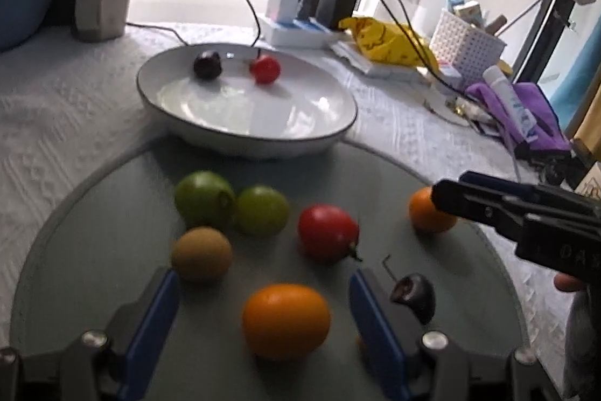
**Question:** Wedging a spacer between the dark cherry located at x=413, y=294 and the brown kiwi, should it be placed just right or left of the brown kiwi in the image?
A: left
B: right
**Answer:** B: right

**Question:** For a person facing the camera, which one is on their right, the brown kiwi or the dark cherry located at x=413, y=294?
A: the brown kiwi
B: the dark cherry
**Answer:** A: the brown kiwi

